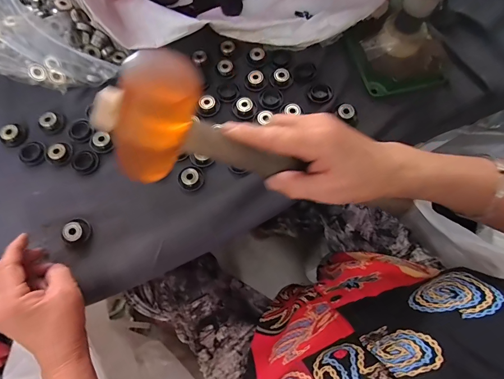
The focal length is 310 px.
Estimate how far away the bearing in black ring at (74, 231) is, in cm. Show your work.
Edge pixels: (61, 231), (92, 231)
True span ≈ 3.6 cm
Span in the image = 92 - 61 = 31 px
Depth = focal length · true span / span in the image = 310 · 3.6 / 31 = 36.0 cm
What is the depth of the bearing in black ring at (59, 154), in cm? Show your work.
Edge pixels: (45, 153), (73, 153)
True span ≈ 3.5 cm
Span in the image = 73 - 45 = 28 px
Depth = focal length · true span / span in the image = 310 · 3.5 / 28 = 38.8 cm
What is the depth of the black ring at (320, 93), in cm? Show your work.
Edge pixels: (307, 94), (332, 93)
True span ≈ 3.5 cm
Span in the image = √((332 - 307)² + (94 - 93)²) = 25 px
Depth = focal length · true span / span in the image = 310 · 3.5 / 25 = 43.4 cm
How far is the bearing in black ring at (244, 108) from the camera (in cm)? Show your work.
Edge pixels: (232, 108), (256, 108)
True span ≈ 3.3 cm
Span in the image = 256 - 232 = 24 px
Depth = focal length · true span / span in the image = 310 · 3.3 / 24 = 42.6 cm
